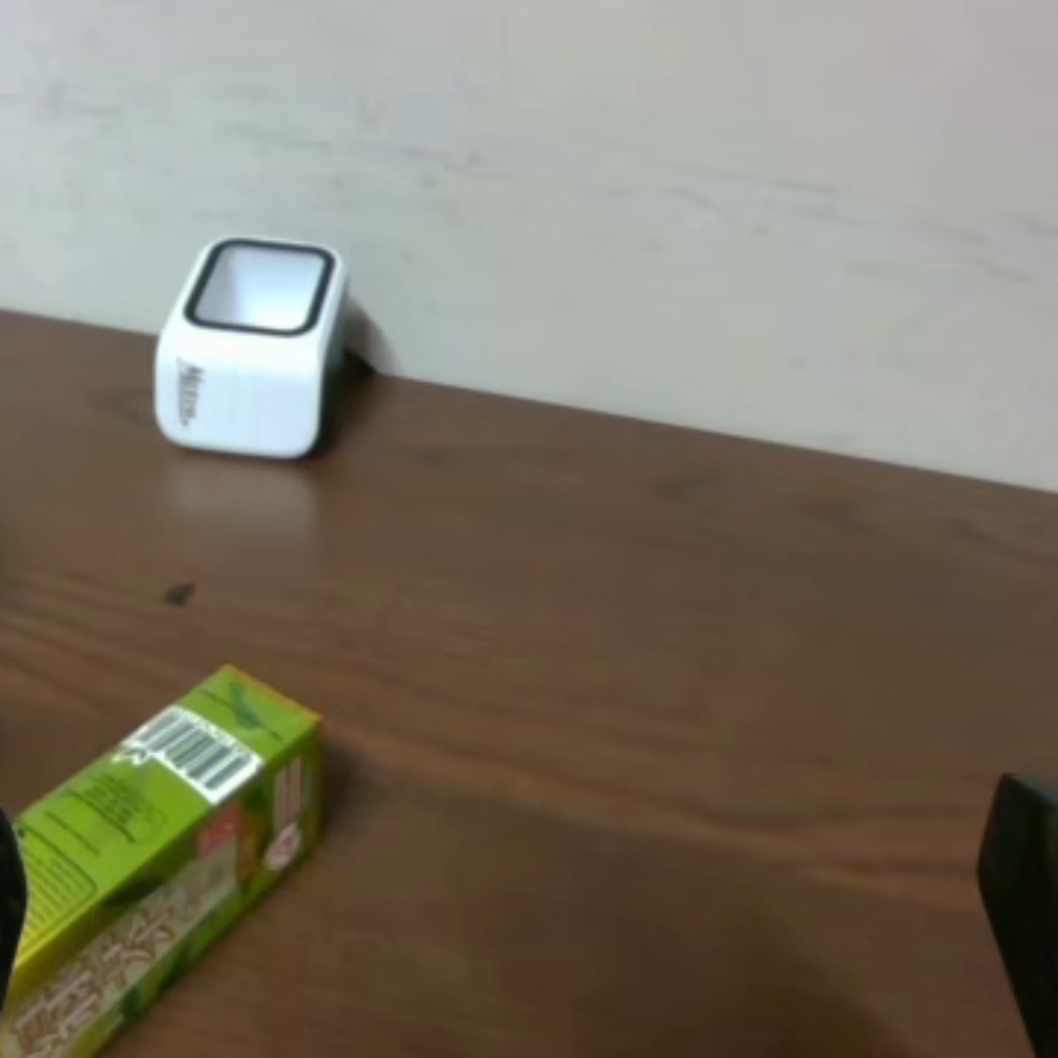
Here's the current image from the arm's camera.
What does the white scanner located at (251,336) measure across? Use cm. Answer in JSON.
Answer:
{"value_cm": 8.9}
What distance separates the green box located at (174,833) from the camera? Use cm. Answer in JSON.
Answer:
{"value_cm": 22.2}
Could you estimate how far the white scanner located at (251,336) is from the camera? Use cm. Answer in JSON.
Answer:
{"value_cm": 48.1}
